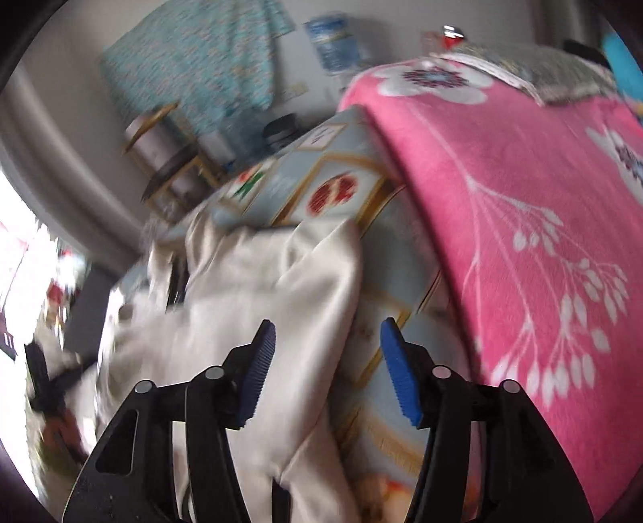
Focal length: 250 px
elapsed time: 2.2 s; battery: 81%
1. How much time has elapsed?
The elapsed time is 2.2 s.
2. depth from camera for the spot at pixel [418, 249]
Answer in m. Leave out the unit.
0.202
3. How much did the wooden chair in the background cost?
Can't tell from the photo.
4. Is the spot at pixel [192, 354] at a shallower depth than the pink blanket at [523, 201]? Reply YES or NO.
NO
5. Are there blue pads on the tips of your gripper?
Yes, both tips.
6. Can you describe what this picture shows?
A black gripper with two open jaws reaches toward a cream-coloured cloth on a patterned surface, next to a pink blanket with white flowers, with a wooden chair and a hanging teal cloth behind.
